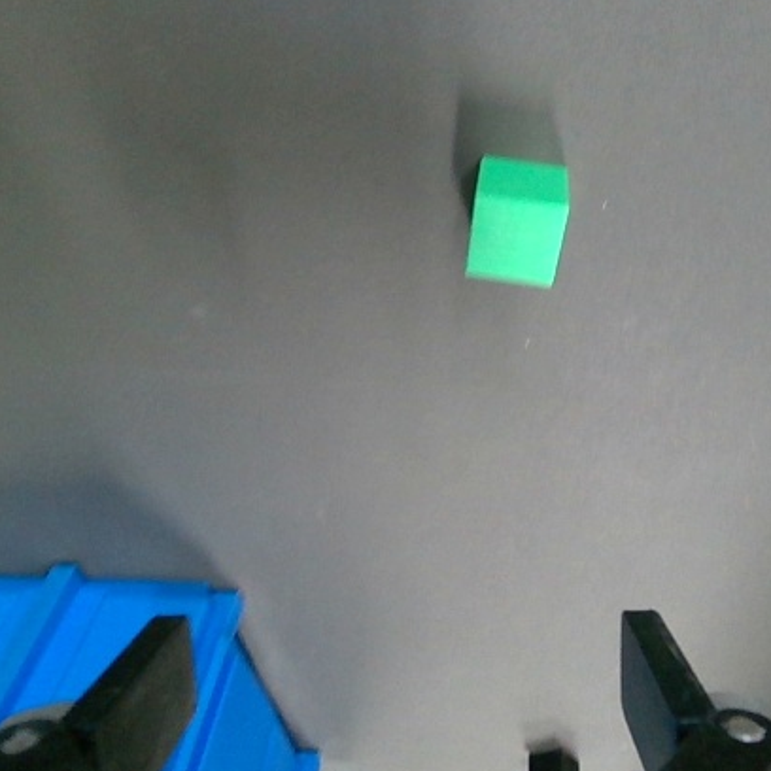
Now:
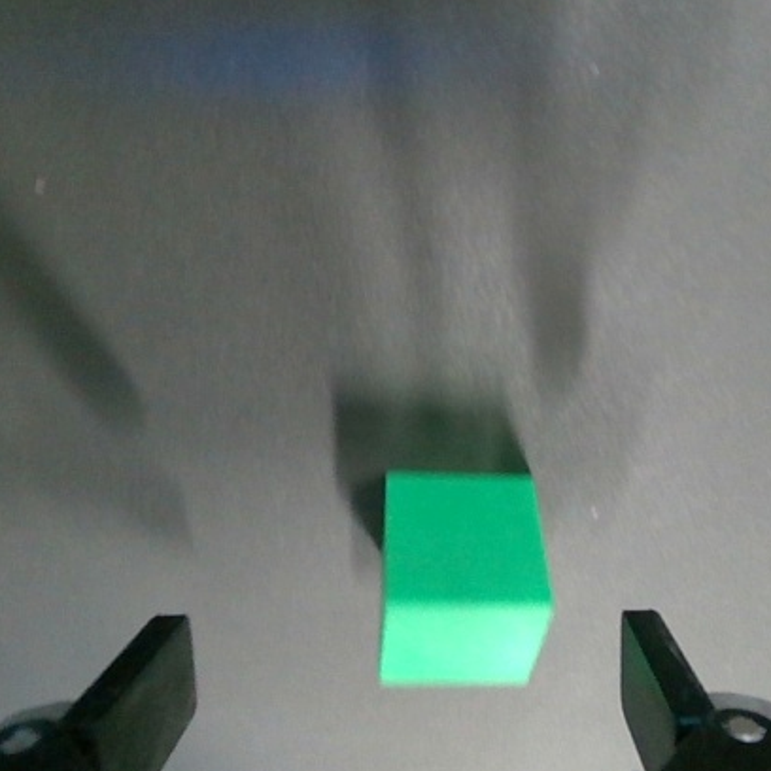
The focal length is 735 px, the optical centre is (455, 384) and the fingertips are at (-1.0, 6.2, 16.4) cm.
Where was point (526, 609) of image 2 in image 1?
[552, 206]
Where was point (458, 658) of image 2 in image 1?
[511, 257]
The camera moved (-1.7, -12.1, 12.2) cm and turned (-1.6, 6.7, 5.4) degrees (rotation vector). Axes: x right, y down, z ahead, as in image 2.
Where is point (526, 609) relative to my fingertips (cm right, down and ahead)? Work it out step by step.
Same point in image 1: (552, 206)
Lens distortion: small
With the camera's turn undone = (552, 206) rotated by (1.6, -6.7, -5.4) degrees = (448, 181)
Shift in y = 181 - 609 = -428 px
Pixels from centre = 181 - 384 = -203 px
Depth = (focal length × move down - pixels from centre × move ahead) / shift = (735 × (-12.1) - (-203) × 12.2) / (-428) = (-8893.5 - (-2476.6)) / (-428) = -6416.9 / (-428) = 15.0 cm
Right of the camera = (x - centre x) × depth / focal length = (526 - 455) × 15.0 / 735 = 1.4 cm
Down from the camera = (y - centre y) × depth / focal length = (609 - 384) × 15.0 / 735 = 4.6 cm
From the fingertips = (right, down, depth) - fingertips = (1.4, 4.6, 15.0) - (-1.0, 6.2, 16.4) = (2.4, -1.6, -1.4) cm
Would the fingertips close on that exact spot? maybe
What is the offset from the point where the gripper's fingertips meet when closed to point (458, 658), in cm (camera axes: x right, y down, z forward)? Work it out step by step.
Same point in image 1: (511, 257)
Lens distortion: small
With the camera's turn undone = (511, 257) rotated by (1.6, -6.7, -5.4) degrees = (412, 235)
Shift in y = 235 - 658 = -423 px
Pixels from centre = 235 - 384 = -149 px
Depth = (focal length × move down - pixels from centre × move ahead) / shift = (735 × (-12.1) - (-149) × 12.2) / (-423) = (-8893.5 - (-1817.8)) / (-423) = -7075.7 / (-423) = 16.7 cm
Right of the camera = (x - centre x) × depth / focal length = (458 - 455) × 16.7 / 735 = 0.1 cm
Down from the camera = (y - centre y) × depth / focal length = (658 - 384) × 16.7 / 735 = 6.2 cm
From the fingertips = (right, down, depth) - fingertips = (0.1, 6.2, 16.7) - (-1.0, 6.2, 16.4) = (1.1, 0.0, 0.3) cm
Would the fingertips close on that exact spot? yes
